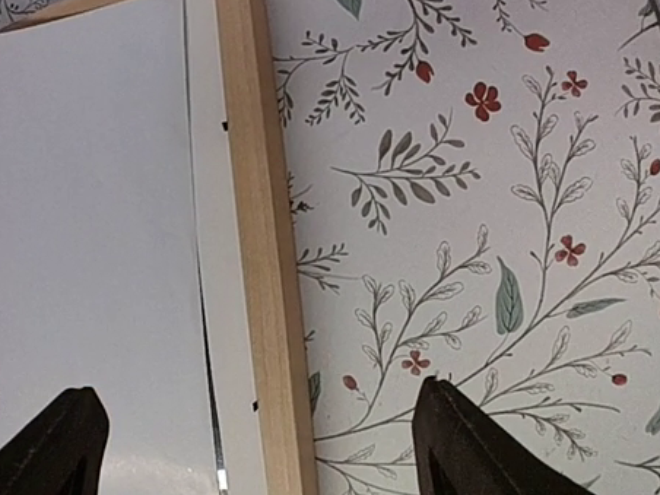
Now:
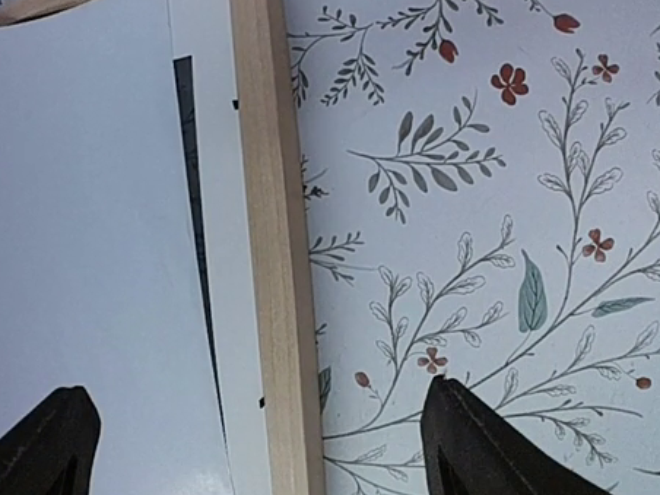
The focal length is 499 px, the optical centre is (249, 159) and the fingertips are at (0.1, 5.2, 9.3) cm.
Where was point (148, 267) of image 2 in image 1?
[145, 280]
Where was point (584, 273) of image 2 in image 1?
[558, 277]
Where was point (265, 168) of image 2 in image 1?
[253, 185]
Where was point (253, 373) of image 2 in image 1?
[246, 378]
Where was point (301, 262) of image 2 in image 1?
[289, 272]
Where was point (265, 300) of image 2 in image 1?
[256, 308]
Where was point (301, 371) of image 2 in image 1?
[292, 376]
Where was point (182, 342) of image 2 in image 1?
[179, 348]
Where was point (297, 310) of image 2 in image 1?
[286, 318]
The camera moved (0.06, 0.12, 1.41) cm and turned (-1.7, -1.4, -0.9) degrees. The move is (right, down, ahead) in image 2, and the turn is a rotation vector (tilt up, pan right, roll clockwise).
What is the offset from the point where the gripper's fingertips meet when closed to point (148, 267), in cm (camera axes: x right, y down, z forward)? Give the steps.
Same point in image 1: (145, 280)
Lens distortion: small
With the camera's turn undone = (145, 280) rotated by (1.7, 1.4, 0.9) degrees = (157, 262)
Parallax in x = 157 − 148 = 9 px, too small to triangulate
Depth by eye ≈ 24.2 cm
Right of the camera ≈ -5.1 cm
Down from the camera ≈ 5.4 cm
Offset = (right, down, depth) − fingertips = (-5.1, 5.4, 24.2) − (0.1, 5.2, 9.3) = (-5.2, 0.2, 14.9) cm
Would the fingertips close on that exact spot? no
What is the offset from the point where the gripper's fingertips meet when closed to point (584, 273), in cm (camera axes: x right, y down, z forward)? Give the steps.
Same point in image 1: (558, 277)
Lens distortion: too large to triangulate
Depth by eye ≈ 17.3 cm
Right of the camera ≈ 14.1 cm
Down from the camera ≈ 4.8 cm
Offset = (right, down, depth) − fingertips = (14.1, 4.8, 17.3) − (0.1, 5.2, 9.3) = (14.0, -0.4, 8.0) cm
Would the fingertips close on that exact spot? no
